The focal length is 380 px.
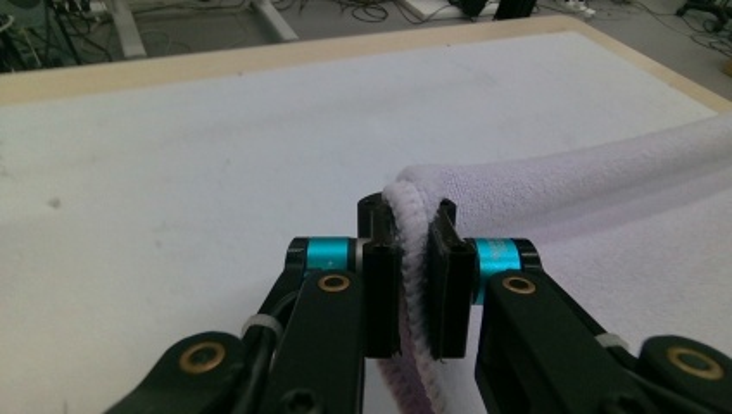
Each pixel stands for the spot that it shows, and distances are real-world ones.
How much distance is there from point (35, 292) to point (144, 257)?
4.0 centimetres

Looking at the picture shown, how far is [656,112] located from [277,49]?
0.351 m

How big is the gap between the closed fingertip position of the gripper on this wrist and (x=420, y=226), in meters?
0.022

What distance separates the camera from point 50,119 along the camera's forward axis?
0.718 feet

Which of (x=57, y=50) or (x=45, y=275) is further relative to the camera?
(x=57, y=50)

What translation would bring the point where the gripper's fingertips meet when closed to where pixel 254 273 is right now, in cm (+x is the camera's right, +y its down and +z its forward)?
(-6.1, 2.3, 5.9)

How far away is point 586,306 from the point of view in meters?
0.186

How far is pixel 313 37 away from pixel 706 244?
5.642ft

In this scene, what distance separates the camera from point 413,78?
0.310m

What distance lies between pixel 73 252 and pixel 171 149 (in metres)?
0.077

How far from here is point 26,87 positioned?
247 millimetres

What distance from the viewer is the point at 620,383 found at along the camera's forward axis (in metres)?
0.048

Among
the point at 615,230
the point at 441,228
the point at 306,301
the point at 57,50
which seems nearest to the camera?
the point at 306,301

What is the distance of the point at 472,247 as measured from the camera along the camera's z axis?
7.9 centimetres

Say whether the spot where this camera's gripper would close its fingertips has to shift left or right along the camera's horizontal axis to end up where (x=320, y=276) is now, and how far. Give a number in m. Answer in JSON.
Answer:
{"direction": "left", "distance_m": 0.018}

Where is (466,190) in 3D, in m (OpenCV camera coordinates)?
(0.045, -0.007, 0.169)

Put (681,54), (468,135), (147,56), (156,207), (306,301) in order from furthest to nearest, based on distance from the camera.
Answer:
(681,54) → (147,56) → (468,135) → (156,207) → (306,301)

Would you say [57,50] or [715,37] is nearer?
[57,50]

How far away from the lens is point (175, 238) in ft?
0.585

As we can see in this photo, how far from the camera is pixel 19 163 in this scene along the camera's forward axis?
0.195 metres

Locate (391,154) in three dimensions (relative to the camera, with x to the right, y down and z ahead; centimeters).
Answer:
(1.6, -3.4, 24.2)

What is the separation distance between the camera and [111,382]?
0.443ft

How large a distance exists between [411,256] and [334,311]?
0.033m

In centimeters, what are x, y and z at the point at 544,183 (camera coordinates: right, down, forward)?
(8.9, -1.2, 18.7)

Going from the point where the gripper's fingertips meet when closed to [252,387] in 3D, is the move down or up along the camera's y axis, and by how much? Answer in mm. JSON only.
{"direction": "down", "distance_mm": 17}

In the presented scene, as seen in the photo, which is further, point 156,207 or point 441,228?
point 156,207

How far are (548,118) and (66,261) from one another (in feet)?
1.061
